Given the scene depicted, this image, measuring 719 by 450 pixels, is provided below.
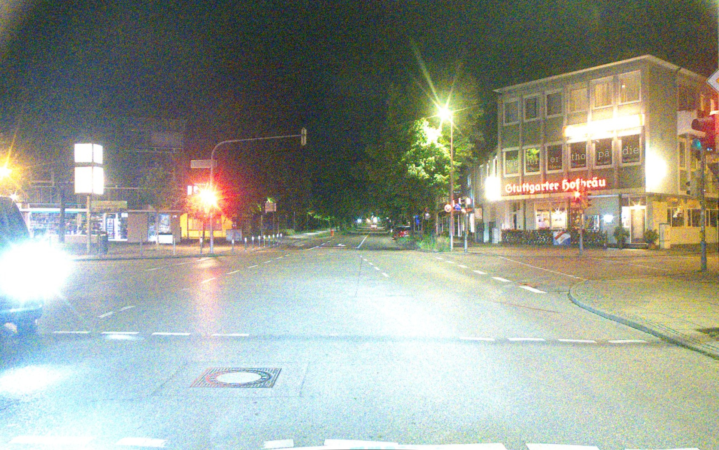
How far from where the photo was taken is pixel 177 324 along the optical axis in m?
9.22

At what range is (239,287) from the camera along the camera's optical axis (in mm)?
14745

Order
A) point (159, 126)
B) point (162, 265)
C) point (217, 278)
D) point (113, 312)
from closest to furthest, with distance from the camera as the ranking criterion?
point (113, 312)
point (217, 278)
point (162, 265)
point (159, 126)

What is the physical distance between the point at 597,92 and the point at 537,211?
8.93 m

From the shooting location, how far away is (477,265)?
24126 mm

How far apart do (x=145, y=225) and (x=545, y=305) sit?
4631 cm

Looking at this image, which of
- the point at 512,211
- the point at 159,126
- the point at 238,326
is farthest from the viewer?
the point at 159,126

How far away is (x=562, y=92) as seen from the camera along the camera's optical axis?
3740 cm

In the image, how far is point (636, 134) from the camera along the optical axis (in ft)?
116

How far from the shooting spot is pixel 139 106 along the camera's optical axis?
56882 mm

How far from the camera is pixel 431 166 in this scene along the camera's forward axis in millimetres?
38868

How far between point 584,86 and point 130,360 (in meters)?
35.0

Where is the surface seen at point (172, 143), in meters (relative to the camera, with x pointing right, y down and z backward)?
(-16.76, -6.39, -52.43)

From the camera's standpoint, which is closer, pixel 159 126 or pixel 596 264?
pixel 596 264

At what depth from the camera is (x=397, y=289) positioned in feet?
48.0

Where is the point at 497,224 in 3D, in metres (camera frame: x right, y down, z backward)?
(10.63, 0.20, -48.77)

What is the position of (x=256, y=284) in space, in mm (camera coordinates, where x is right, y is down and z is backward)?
(-2794, 1533, -15506)

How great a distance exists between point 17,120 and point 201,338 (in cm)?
4849

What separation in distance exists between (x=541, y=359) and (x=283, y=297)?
22.3 feet

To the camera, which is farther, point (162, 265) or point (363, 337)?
point (162, 265)

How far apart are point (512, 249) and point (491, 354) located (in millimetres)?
28977

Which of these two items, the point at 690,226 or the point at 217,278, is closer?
the point at 217,278

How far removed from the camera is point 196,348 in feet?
24.4
